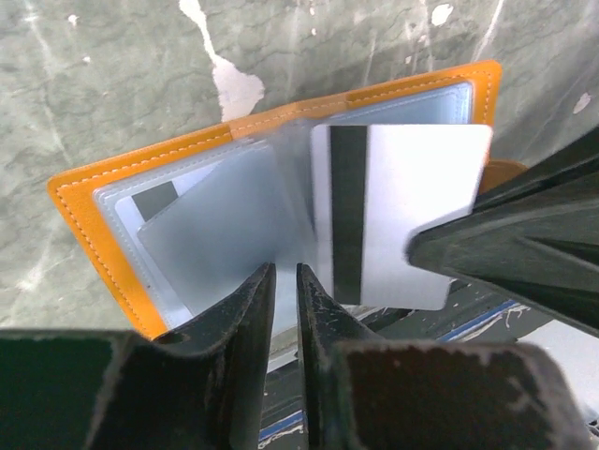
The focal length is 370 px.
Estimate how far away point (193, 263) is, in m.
0.133
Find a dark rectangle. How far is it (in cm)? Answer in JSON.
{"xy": [348, 141], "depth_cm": 11.7}
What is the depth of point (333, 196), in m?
0.130
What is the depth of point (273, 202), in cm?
13.3
